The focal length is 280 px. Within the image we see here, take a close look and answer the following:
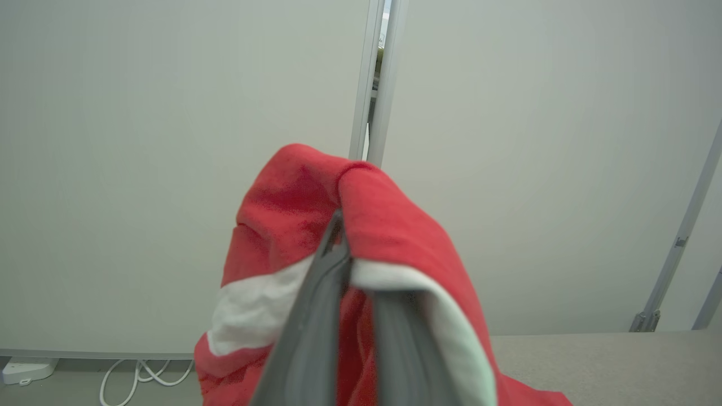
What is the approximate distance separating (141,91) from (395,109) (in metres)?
0.502

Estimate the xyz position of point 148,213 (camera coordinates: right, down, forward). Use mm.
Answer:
(-437, 27, 564)

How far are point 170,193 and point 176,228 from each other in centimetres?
7.7

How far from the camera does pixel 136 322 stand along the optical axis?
62.2 cm

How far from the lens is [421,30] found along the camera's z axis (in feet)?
1.857

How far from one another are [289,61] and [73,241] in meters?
0.585

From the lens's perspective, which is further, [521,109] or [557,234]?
[557,234]

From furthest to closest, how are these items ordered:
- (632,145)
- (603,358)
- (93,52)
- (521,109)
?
(632,145) > (521,109) > (93,52) > (603,358)

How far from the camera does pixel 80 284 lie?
0.574 metres

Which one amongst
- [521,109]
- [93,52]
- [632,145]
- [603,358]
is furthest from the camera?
[632,145]

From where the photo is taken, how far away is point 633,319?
0.954 m

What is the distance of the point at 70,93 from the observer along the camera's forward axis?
19.01 inches

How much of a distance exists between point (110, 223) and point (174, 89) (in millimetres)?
308

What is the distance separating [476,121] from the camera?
64.8 centimetres

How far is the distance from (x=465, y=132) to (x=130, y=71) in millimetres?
697

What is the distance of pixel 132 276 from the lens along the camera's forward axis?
0.591 meters

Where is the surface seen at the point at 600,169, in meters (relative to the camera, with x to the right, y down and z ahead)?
(0.675, -0.086, 0.746)

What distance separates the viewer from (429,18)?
561 mm

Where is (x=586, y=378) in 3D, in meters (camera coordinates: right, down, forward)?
(0.315, 0.246, 0.362)

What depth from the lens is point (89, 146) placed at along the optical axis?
512 mm

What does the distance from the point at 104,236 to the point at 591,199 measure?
4.001 feet

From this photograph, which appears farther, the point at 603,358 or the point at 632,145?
the point at 632,145

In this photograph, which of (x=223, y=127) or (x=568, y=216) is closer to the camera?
(x=223, y=127)
